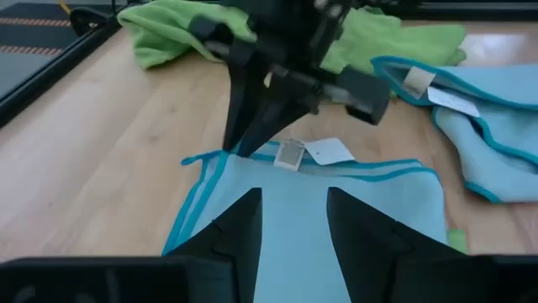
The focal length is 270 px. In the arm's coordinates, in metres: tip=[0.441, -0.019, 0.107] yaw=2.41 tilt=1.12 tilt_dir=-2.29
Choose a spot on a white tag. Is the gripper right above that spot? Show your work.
White tag: at (328, 151)
Where the gripper would land: (292, 292)
Offset right in the image: about 0.043 m
Offset up in the image: about 0.129 m
Image right, in the arm's axes = (cos(yaw), sin(yaw)) = (cos(2.41), sin(2.41)) = (-0.744, 0.668)
Image up, in the arm's axes = (-sin(yaw), cos(yaw)) = (-0.668, -0.744)
Move = offset right * image right + offset up * image up = 0.043 * (-0.744, 0.668) + 0.129 * (-0.668, -0.744) = (-0.118, -0.067) m
Goal = tip + move = (0.441, -0.019) + (-0.118, -0.067) = (0.323, -0.086) m
Length of the move = sqrt((-0.118)^2 + (-0.067)^2) = 0.136 m
Lined up (within 0.02 m)? 0.136 >= 0.02, so no
